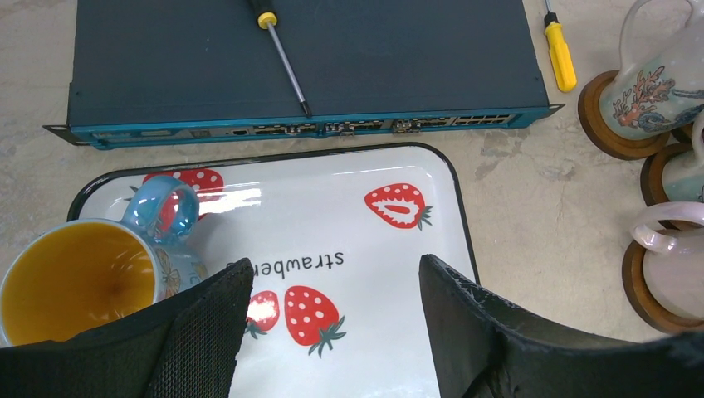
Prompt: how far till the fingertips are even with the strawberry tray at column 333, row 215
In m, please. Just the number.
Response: 0.141

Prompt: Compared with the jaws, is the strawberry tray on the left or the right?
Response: left

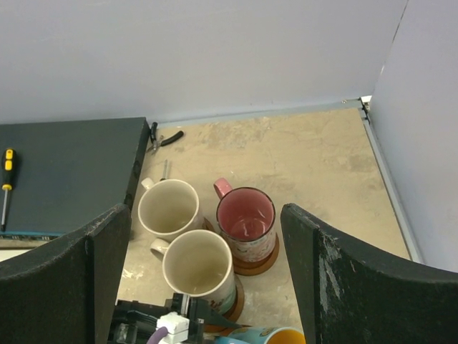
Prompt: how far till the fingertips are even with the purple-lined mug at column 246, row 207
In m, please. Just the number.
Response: 0.189

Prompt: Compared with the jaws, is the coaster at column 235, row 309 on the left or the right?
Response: right

